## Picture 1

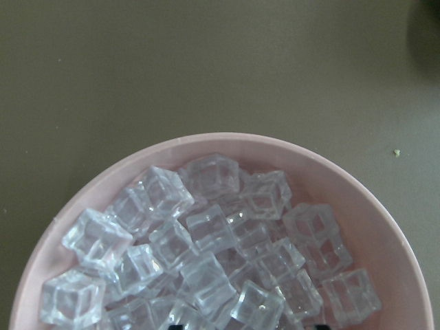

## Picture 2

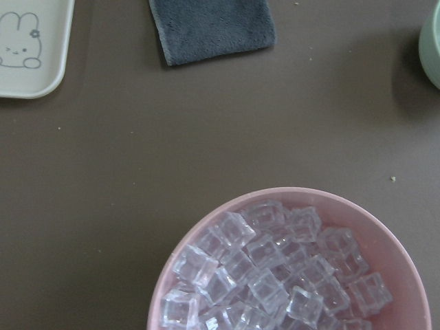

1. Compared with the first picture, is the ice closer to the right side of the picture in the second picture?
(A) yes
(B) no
A
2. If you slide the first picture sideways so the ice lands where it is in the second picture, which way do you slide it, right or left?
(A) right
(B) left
A
